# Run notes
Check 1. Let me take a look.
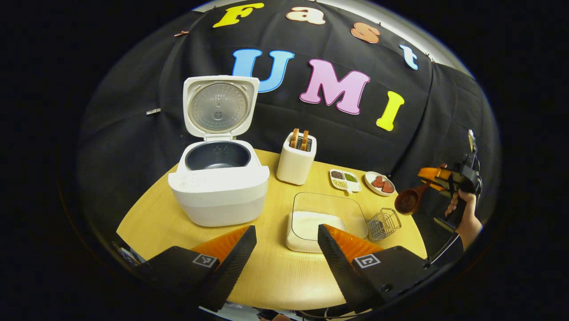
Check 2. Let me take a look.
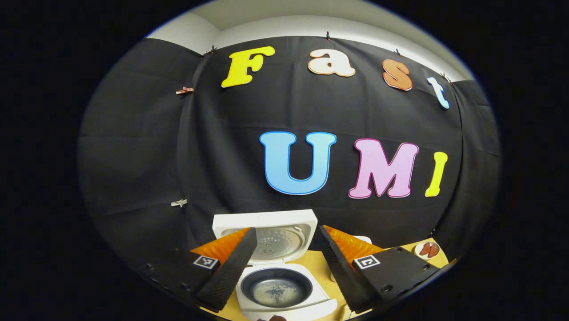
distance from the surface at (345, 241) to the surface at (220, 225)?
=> 23.3 centimetres.
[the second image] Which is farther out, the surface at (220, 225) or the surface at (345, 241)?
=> The surface at (220, 225).
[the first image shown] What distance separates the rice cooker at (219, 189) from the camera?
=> 24.1 centimetres.
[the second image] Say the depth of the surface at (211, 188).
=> 67.4 centimetres.
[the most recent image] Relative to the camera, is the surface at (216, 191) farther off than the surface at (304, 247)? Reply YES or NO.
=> YES.
